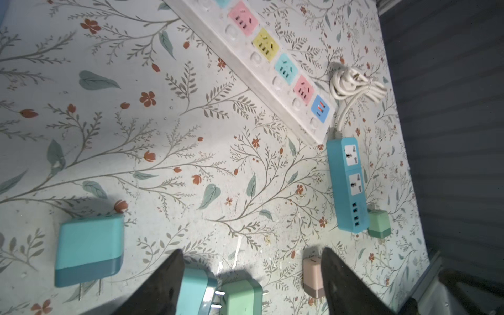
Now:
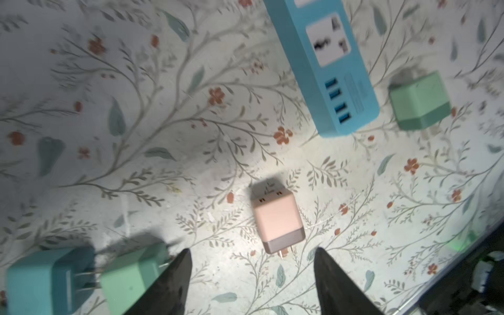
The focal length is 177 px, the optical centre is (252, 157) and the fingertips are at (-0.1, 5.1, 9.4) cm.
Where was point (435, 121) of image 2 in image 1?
[385, 235]
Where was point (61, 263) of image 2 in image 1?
[210, 281]
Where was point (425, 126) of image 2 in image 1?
[382, 237]
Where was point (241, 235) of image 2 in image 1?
[293, 283]
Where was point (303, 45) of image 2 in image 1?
[346, 182]
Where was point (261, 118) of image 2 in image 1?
[315, 208]
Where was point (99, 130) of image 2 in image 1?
[241, 189]
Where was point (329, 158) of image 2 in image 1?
[340, 242]
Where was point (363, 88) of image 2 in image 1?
[364, 211]
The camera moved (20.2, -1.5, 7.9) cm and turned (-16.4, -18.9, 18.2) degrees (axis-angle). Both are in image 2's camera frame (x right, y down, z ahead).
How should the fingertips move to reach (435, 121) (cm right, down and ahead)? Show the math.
Same point in image 1: (385, 235)
Lens distortion: small
Without the rotation = (385, 235) rotated by (16.4, 18.9, -18.2) degrees = (516, 129)
Parallax in x = 516 - 435 = 81 px
Pixels from centre = 516 - 252 = 264 px
Depth = (focal length × move right - pixels from centre × move ahead) / parallax = (177 × 20.2 - 264 × 7.9) / 81 = (3575.4 - 2085.6) / 81 = 1489.8 / 81 = 18.4 cm
Right of the camera ≈ 19.1 cm
Down from the camera ≈ -3.5 cm
Offset = (right, down, depth) - fingertips = (19.1, -3.5, 18.4) - (-0.1, 5.1, 9.4) = (19.2, -8.6, 9.0) cm
Is that point where the fingertips would close? no
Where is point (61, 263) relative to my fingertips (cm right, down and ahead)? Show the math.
Same point in image 1: (210, 281)
Lens distortion: small
Without the rotation = (210, 281) rotated by (16.4, 18.9, -18.2) degrees = (298, 215)
Parallax in x = 298 - 61 = 237 px
Pixels from centre = 298 - 252 = 46 px
Depth = (focal length × move right - pixels from centre × move ahead) / parallax = (177 × 20.2 - 46 × 7.9) / 237 = (3575.4 - 363.4) / 237 = 3212 / 237 = 13.6 cm
Right of the camera ≈ -14.7 cm
Down from the camera ≈ 7.7 cm
Offset = (right, down, depth) - fingertips = (-14.7, 7.7, 13.6) - (-0.1, 5.1, 9.4) = (-14.6, 2.6, 4.2) cm
Is that point where the fingertips would close? no
